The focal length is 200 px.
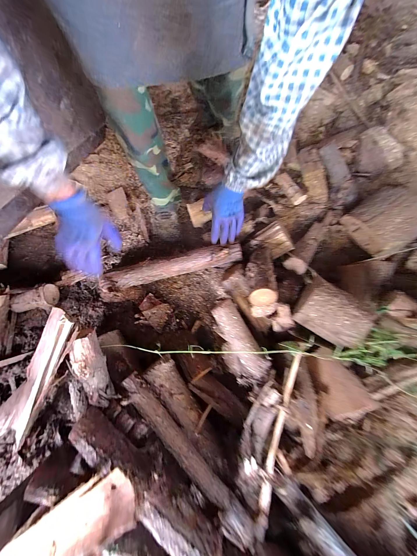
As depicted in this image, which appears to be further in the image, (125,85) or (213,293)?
(213,293)

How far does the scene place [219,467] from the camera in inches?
21.70

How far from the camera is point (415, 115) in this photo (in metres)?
0.820

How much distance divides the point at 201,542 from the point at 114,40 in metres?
0.983

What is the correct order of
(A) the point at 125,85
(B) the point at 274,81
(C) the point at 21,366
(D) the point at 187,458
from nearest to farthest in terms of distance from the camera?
(B) the point at 274,81 → (A) the point at 125,85 → (D) the point at 187,458 → (C) the point at 21,366

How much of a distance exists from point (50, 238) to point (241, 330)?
86.5 cm

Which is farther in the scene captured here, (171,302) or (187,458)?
(171,302)

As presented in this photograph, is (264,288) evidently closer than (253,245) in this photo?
Yes

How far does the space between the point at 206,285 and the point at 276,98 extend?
571 mm

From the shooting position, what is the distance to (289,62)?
10.31 inches

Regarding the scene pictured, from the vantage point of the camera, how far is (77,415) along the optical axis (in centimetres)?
60.7

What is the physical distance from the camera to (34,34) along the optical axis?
530mm

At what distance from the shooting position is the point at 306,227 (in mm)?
761

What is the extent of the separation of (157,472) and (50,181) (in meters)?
0.648

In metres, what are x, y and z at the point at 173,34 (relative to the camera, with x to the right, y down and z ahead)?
(-0.065, -0.457, 0.372)

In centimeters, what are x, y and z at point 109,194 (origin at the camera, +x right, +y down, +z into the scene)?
(-43.9, -37.1, 88.1)

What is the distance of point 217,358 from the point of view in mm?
687

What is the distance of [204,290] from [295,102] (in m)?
0.582

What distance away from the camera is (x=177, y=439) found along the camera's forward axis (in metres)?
0.529

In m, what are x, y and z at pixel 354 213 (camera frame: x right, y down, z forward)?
(0.496, -0.218, 0.674)

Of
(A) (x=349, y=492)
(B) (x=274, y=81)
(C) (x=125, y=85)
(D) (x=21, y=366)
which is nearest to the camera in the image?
(B) (x=274, y=81)

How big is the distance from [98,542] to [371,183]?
1.334 meters

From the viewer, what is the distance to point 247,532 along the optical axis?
47.1cm
